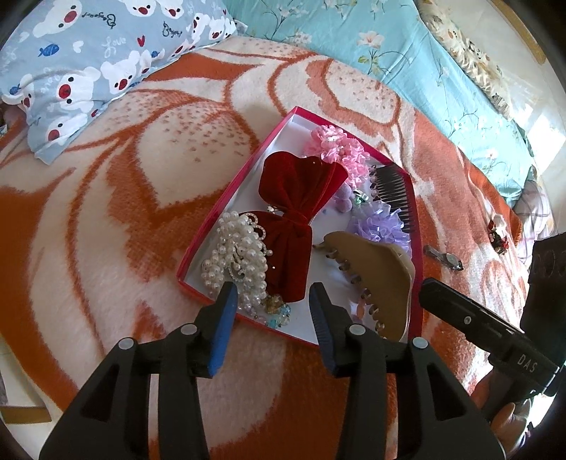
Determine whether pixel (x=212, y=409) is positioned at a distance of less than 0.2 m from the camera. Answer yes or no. Yes.
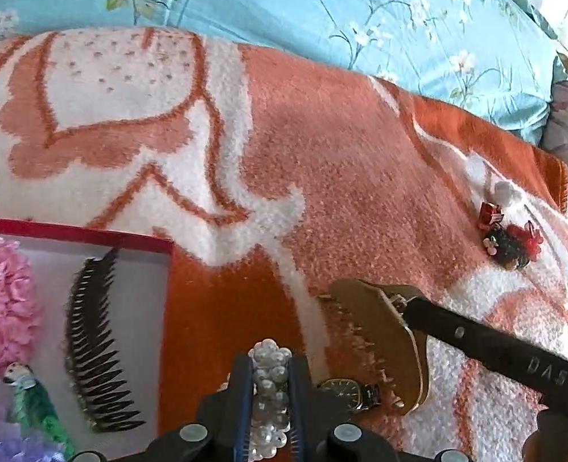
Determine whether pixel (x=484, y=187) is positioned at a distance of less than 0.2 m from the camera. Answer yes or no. No.
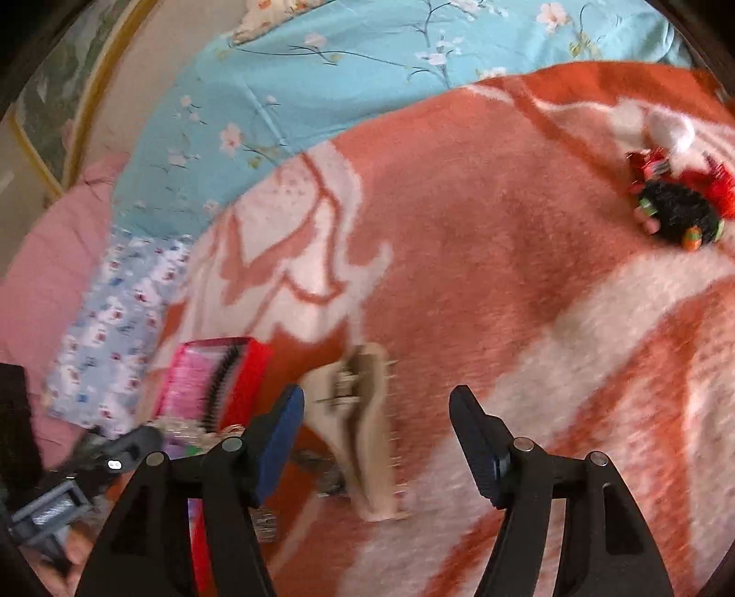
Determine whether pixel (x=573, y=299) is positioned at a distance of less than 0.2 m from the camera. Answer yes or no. Yes.
